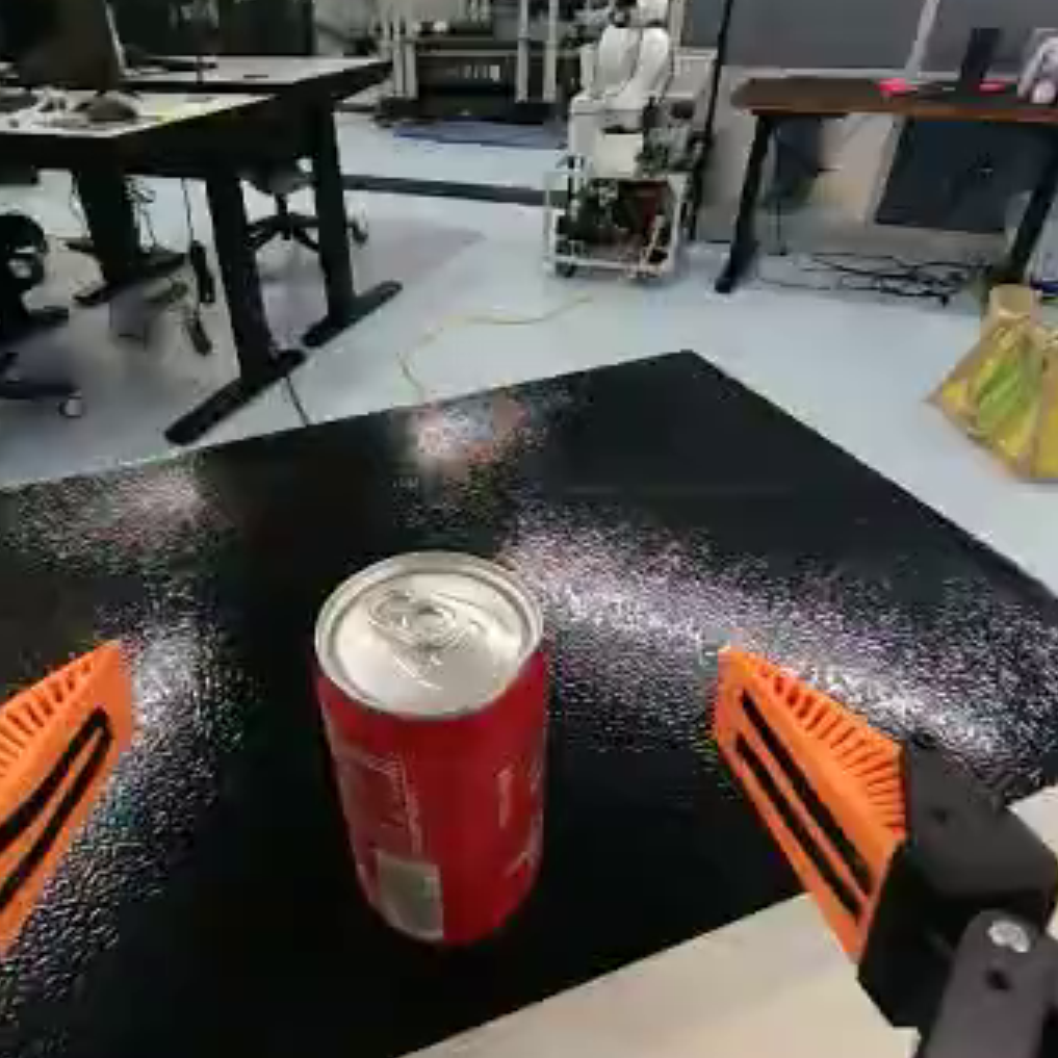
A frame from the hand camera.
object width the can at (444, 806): 5 cm.
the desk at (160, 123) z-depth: 165 cm.
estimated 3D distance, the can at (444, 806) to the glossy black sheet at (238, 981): 9 cm.
